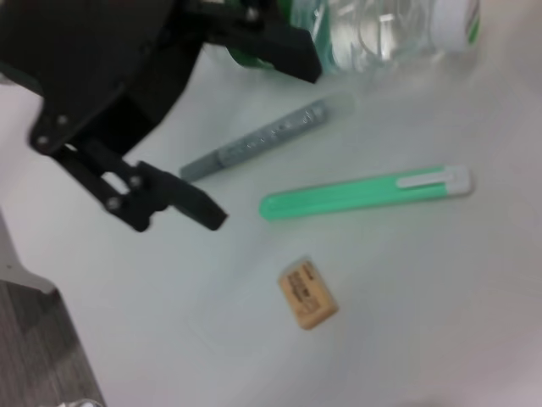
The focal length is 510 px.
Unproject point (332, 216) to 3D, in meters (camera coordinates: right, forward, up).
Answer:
(0.033, 0.305, -0.007)

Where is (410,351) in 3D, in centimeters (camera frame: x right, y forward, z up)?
(6.7, 25.8, -7.3)

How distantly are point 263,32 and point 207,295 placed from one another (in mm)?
185

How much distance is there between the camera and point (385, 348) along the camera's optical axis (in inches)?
10.40

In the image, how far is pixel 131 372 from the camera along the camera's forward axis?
0.335 m

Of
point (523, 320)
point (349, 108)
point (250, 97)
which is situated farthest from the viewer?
point (250, 97)

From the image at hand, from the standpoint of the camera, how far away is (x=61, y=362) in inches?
58.80

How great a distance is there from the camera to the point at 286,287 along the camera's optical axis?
0.290 meters

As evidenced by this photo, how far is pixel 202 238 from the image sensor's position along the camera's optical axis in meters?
0.345

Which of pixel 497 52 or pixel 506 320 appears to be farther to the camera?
pixel 497 52

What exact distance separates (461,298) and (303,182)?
0.383 ft

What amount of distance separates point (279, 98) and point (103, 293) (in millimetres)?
187

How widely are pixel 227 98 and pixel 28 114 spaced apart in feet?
0.765

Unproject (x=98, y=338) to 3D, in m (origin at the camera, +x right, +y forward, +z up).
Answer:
(-0.123, 0.358, -0.092)

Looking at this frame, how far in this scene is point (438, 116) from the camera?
0.968 feet

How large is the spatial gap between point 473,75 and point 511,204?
0.266ft

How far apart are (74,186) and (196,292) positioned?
0.165 metres

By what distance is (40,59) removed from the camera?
178mm

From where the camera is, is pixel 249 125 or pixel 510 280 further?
pixel 249 125

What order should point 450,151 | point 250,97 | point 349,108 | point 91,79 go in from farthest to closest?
point 250,97 > point 349,108 > point 450,151 > point 91,79

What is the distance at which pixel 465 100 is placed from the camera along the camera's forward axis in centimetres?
29.1

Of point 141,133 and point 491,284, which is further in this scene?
point 491,284

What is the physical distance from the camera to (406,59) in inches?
12.08
